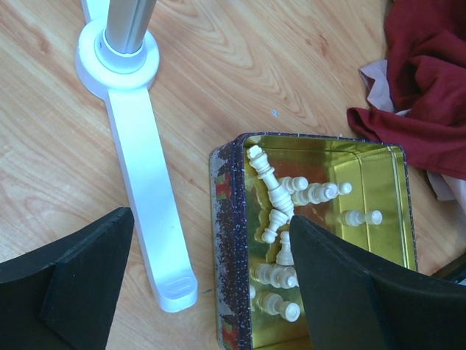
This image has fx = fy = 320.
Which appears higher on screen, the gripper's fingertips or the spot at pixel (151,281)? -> The gripper's fingertips.
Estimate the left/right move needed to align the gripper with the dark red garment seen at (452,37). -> Right 24.2 centimetres.
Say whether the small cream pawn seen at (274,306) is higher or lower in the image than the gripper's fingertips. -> Lower.
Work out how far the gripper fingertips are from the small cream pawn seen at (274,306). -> 14.4 centimetres.
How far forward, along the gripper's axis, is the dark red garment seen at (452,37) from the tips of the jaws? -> 24.0 centimetres.
